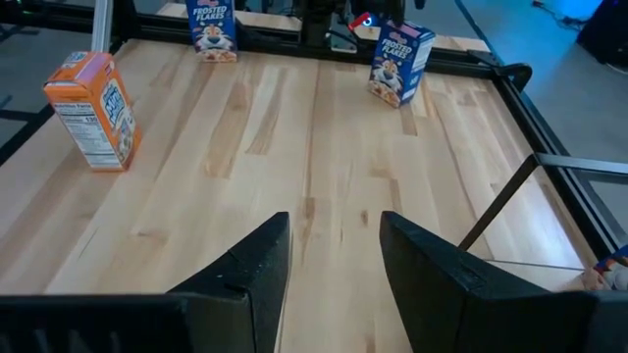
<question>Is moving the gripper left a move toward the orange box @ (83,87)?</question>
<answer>yes</answer>
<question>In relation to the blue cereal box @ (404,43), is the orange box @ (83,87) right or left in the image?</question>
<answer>left</answer>
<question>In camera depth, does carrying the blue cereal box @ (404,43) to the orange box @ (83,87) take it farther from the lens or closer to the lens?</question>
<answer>closer</answer>
